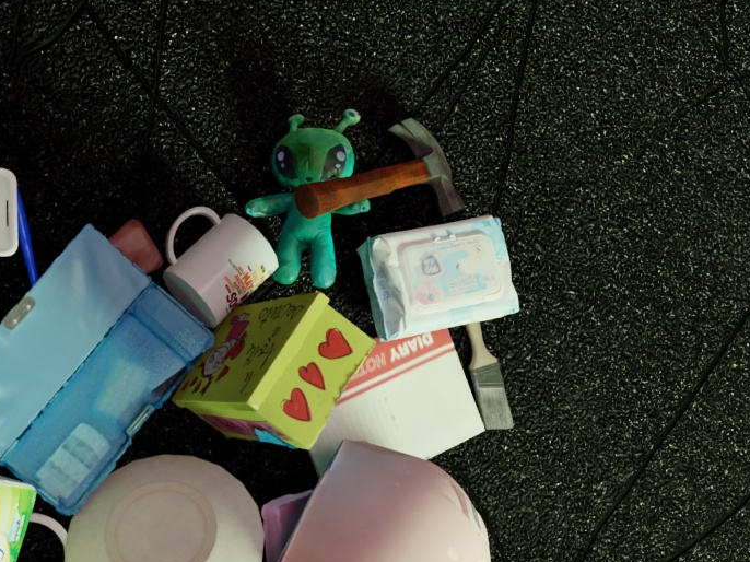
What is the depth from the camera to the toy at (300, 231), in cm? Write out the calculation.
Edges: (350, 109), (320, 289)
True size across the view ≈ 19.1 cm
Size in the image = √((350 - 320)² + (289 - 109)²) = 182 px
Focal length ≈ 1000 px
Distance from the camera = focal length · true size / size in the image = 1000 · 19.1 / 182 = 104.9 cm
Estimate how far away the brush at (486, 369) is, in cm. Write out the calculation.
Edges: (473, 323), (499, 430)
True size across the view ≈ 12.6 cm
Size in the image = √((499 - 473)² + (430 - 323)²) = 110 px
Distance from the camera = focal length · true size / size in the image = 1000 · 12.6 / 110 = 114.5 cm
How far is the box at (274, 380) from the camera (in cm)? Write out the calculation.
Edges: (319, 291), (228, 437)
True size across the view ≈ 16.1 cm
Size in the image = √((319 - 228)² + (437 - 291)²) = 172 px
Distance from the camera = focal length · true size / size in the image = 1000 · 16.1 / 172 = 93.6 cm
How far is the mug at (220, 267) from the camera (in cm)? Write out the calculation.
Edges: (172, 296), (250, 223)
True size across the view ≈ 10.6 cm
Size in the image = √((250 - 172)² + (296 - 223)²) = 107 px
Distance from the camera = focal length · true size / size in the image = 1000 · 10.6 / 107 = 99.1 cm
